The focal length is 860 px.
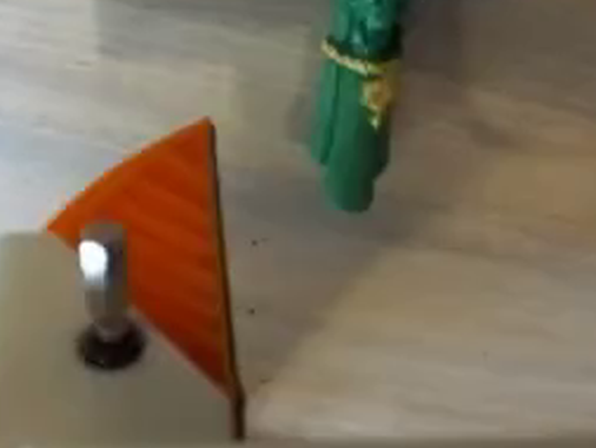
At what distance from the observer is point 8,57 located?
0.815 feet

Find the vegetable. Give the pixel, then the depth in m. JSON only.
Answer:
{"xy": [366, 38], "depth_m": 0.230}

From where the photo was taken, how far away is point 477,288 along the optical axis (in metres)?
0.30

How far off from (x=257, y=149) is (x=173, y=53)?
41mm

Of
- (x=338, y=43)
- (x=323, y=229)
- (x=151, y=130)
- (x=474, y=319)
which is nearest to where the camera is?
(x=338, y=43)

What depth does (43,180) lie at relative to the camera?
0.894ft

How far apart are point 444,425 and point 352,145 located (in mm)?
144

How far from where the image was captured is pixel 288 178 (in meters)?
0.28

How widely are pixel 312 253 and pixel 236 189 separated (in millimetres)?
36

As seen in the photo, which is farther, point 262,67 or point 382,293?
point 382,293

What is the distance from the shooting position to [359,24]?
228mm

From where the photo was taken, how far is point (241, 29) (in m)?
0.25

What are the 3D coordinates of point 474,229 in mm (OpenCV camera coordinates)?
(58, 2, 291)

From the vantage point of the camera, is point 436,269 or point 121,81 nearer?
point 121,81

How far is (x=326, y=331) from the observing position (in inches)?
12.32

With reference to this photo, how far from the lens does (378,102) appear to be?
0.788 ft

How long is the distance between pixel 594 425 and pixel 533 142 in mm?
130

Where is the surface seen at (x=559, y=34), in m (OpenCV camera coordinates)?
(0.076, -0.056, 0.253)
